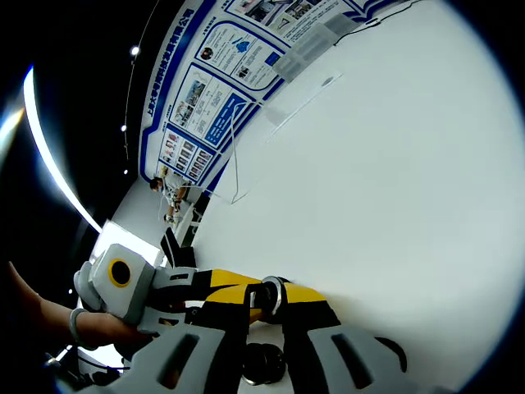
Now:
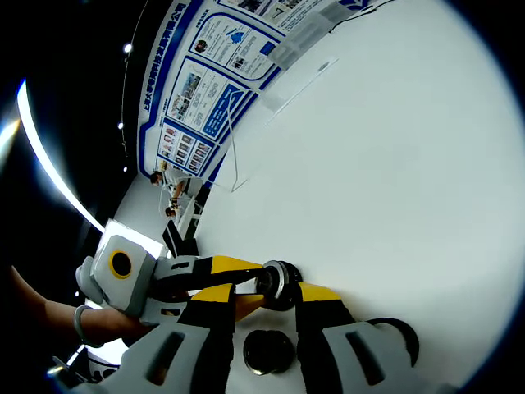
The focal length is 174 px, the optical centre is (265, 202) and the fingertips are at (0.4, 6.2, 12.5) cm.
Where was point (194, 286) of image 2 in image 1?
[193, 296]
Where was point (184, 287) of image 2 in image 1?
[182, 298]
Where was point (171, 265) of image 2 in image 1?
[170, 275]
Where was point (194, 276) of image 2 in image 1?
[192, 287]
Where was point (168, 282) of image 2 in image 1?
[167, 292]
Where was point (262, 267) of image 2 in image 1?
[261, 282]
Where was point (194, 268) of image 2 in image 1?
[193, 280]
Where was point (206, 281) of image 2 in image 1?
[205, 293]
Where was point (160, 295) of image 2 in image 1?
[158, 305]
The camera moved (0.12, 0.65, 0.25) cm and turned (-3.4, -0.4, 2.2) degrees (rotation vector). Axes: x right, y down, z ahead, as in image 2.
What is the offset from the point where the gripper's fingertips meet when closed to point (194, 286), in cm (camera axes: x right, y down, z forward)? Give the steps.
Match in image 1: (193, 296)
Lens distortion: too large to triangulate
Depth by eye ≈ 15.0 cm
Right of the camera ≈ -7.1 cm
Down from the camera ≈ 8.3 cm
From the fingertips = (right, down, depth) - fingertips = (-7.1, 8.3, 15.0) - (0.4, 6.2, 12.5) = (-7.5, 2.1, 2.5) cm
Would the fingertips close on that exact spot? no
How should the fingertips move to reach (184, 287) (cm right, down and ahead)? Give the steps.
Match in image 1: (182, 298)
Lens distortion: too large to triangulate
Depth by eye ≈ 15.4 cm
Right of the camera ≈ -8.6 cm
Down from the camera ≈ 9.0 cm
From the fingertips = (right, down, depth) - fingertips = (-8.6, 9.0, 15.4) - (0.4, 6.2, 12.5) = (-9.0, 2.8, 2.9) cm
Would the fingertips close on that exact spot? no
